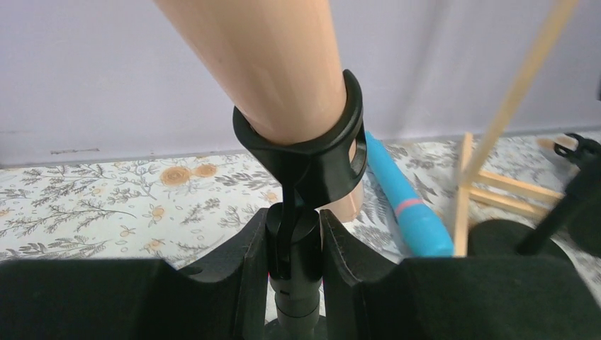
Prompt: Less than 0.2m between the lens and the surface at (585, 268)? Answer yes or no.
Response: no

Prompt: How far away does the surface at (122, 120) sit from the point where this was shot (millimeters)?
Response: 414

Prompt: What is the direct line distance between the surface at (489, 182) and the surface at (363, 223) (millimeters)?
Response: 170

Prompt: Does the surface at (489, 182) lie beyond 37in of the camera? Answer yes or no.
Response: no

